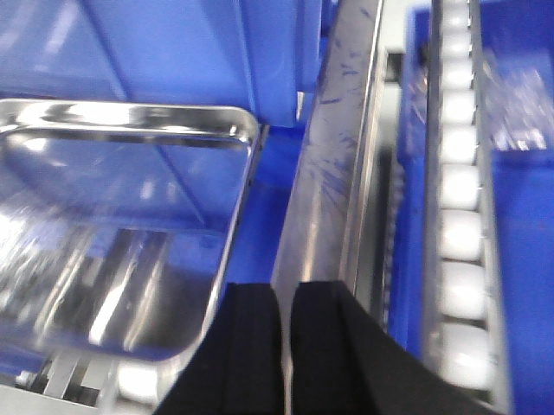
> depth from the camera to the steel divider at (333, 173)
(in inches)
10.7in.
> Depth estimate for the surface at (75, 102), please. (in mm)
357mm.
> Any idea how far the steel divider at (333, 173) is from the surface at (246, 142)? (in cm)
9.3cm.
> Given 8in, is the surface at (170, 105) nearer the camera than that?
No.
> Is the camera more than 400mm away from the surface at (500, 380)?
No.
